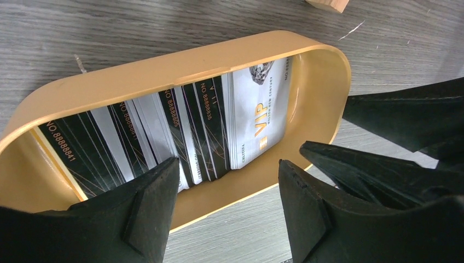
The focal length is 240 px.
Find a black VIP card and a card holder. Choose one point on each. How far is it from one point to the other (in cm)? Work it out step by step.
Black VIP card: at (71, 132), depth ≈ 11.0 cm
Card holder: at (36, 190), depth ≈ 12.0 cm
Gap across the image ≈ 3.9 cm
Depth gap = 12.0 − 11.0 = 1.0 cm
Distance = √(gap across the image² + depth gap²) = √(3.9² + 1.0²) = 4.0 cm
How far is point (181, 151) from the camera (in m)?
0.147
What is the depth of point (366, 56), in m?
0.207
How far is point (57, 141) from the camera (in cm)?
10.9
